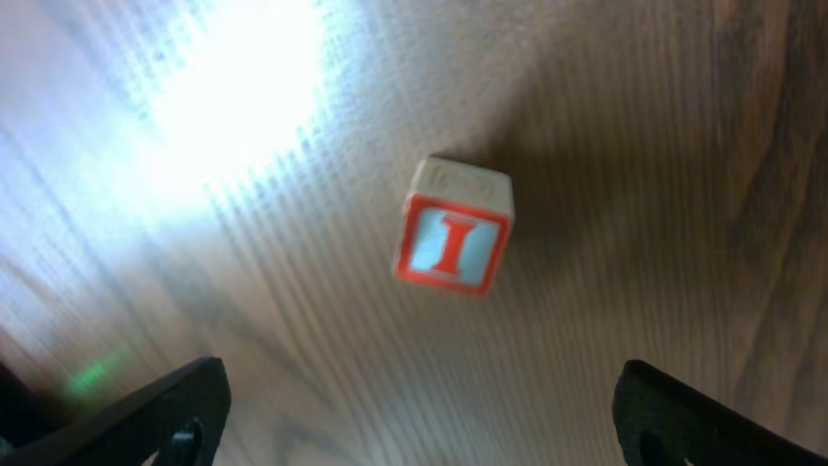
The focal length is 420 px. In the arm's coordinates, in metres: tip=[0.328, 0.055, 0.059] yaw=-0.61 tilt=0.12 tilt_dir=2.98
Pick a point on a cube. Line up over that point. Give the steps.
Cube: at (458, 218)
Where the gripper would land: (429, 279)
Offset right in the image ≈ 0.008 m
Offset up in the image ≈ 0.022 m
Image right, in the arm's axes = (cos(yaw), sin(yaw)) = (cos(-0.61), sin(-0.61)) = (0.820, -0.573)
Image up, in the arm's axes = (-sin(yaw), cos(yaw)) = (0.573, 0.820)
Move = offset right * image right + offset up * image up = 0.008 * (0.820, -0.573) + 0.022 * (0.573, 0.820) = (0.019, 0.013) m
New position = tip + move = (0.328, 0.055) + (0.019, 0.013) = (0.347, 0.068) m
Distance to move = sqrt(0.019^2 + 0.013^2) = 0.023 m
Lined up already (within 0.02 m)? 0.023 >= 0.02, so no
